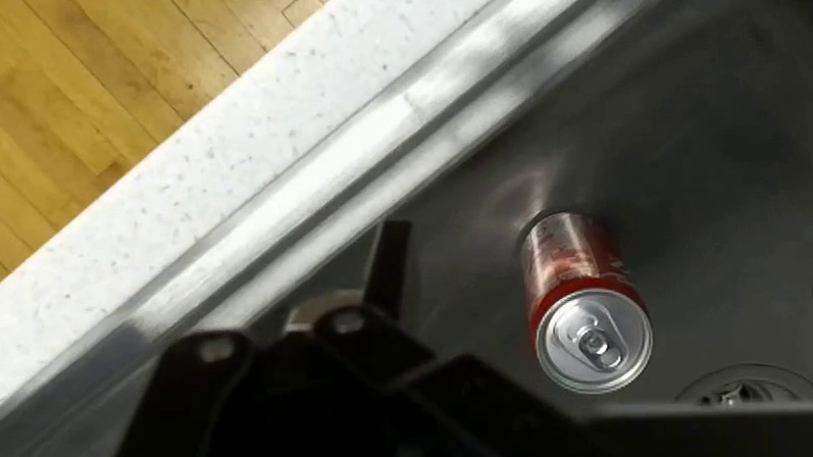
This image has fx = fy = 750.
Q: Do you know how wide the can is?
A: 2.1 inches
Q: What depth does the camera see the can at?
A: 13.6 inches
